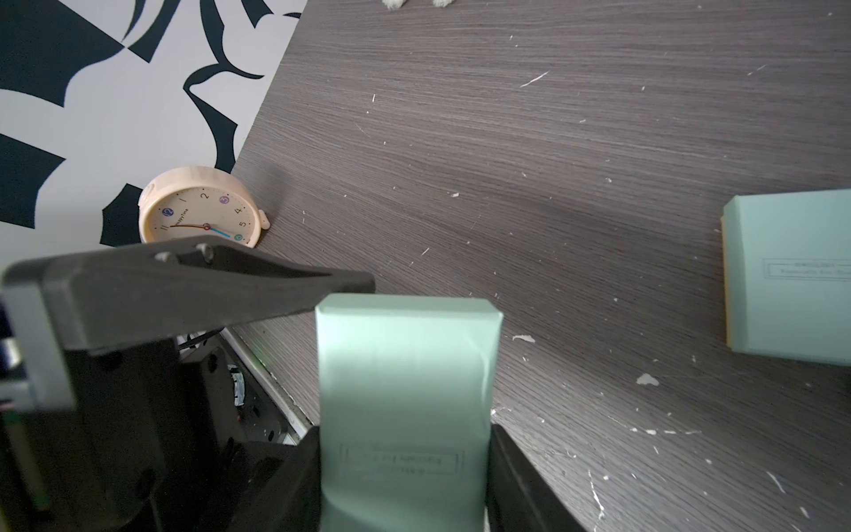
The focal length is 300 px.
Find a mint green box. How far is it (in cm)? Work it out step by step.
Location: (406, 350)
Opposite edges: (320, 412), (489, 412)
Size in pixels = 489 - 320 = 169 px
Actual size: about 4.6 cm
Depth = focal length * actual size / size in pixels = 300 * 4.6 / 169 = 8.2 cm
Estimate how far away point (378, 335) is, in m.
0.082
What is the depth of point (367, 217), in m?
0.339
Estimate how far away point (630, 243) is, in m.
0.208
